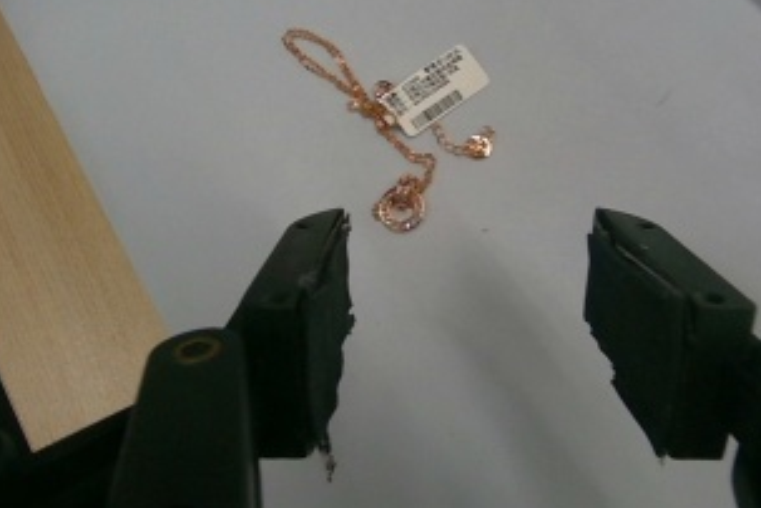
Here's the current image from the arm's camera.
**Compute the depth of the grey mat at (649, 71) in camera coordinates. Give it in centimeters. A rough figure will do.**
16 centimeters.

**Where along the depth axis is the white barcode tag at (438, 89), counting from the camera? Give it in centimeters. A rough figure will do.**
16 centimeters.

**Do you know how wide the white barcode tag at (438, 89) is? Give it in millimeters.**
15 millimeters.

